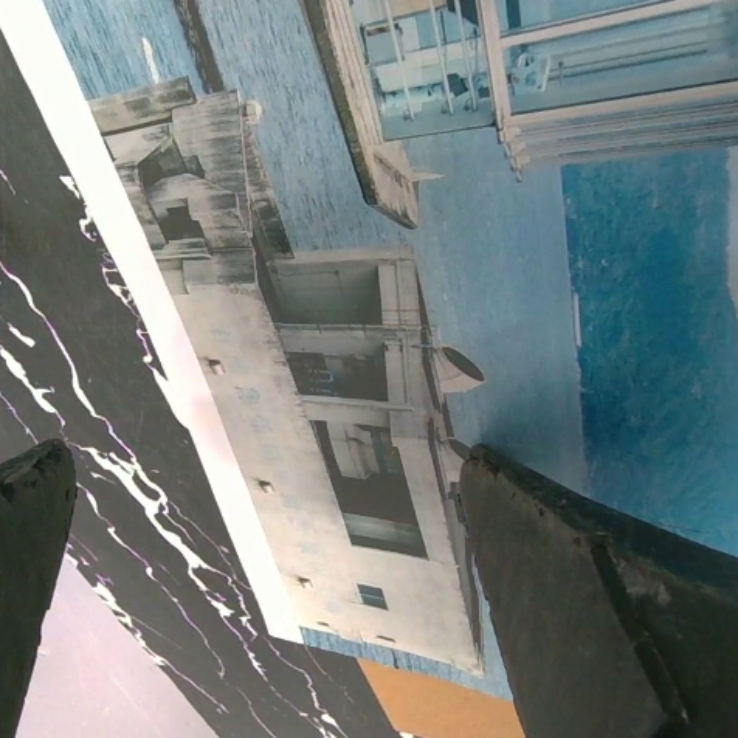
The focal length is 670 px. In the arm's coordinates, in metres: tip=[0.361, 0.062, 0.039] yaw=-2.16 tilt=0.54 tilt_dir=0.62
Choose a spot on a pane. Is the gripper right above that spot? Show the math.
Pane: pixel (717, 44)
Where the gripper would land: (311, 395)
Offset right in the image: about 0.056 m
Offset up in the image: about 0.088 m
Image right, in the arm's axes = (cos(yaw), sin(yaw)) = (cos(-2.16), sin(-2.16)) = (-0.556, -0.831)
Image up, in the arm's axes = (-sin(yaw), cos(yaw)) = (0.831, -0.556)
Move = offset right * image right + offset up * image up = 0.056 * (-0.556, -0.831) + 0.088 * (0.831, -0.556) = (0.042, -0.095) m
Target = tip + move = (0.361, 0.062) + (0.042, -0.095) = (0.403, -0.033) m
Length of the move = sqrt(0.042^2 + (-0.095)^2) = 0.104 m
Lined up (within 0.02 m)? 0.104 >= 0.02, so no
